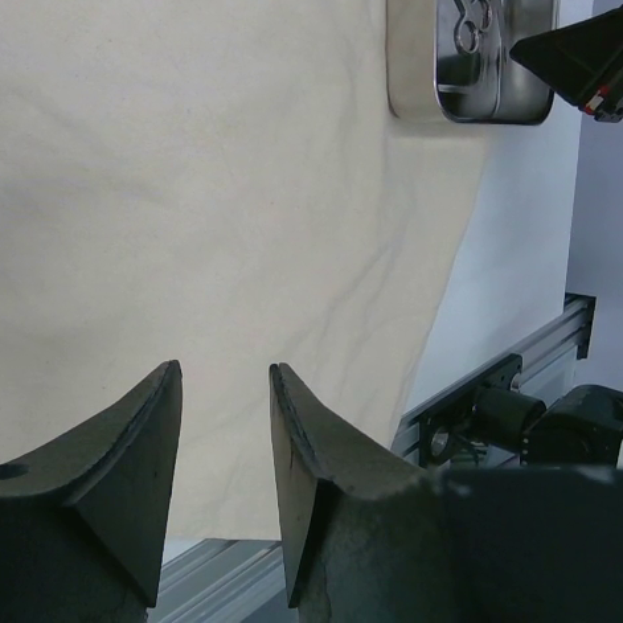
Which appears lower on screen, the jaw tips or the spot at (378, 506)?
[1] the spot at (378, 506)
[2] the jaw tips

[1] the spot at (378, 506)

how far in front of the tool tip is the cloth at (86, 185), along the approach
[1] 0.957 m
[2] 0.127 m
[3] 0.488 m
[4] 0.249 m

[2] 0.127 m

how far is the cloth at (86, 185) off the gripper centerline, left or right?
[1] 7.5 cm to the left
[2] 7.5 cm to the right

[1] 7.5 cm to the left

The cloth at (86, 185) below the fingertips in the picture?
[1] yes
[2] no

[2] no

